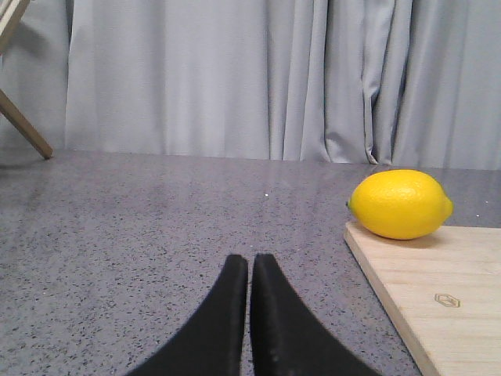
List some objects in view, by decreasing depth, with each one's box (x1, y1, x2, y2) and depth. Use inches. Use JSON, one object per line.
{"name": "gray curtain", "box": [0, 0, 501, 169], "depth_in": 27.1}
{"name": "yellow lemon", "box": [348, 169, 453, 240], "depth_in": 13.6}
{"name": "wooden cutting board", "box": [344, 222, 501, 376], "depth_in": 11.6}

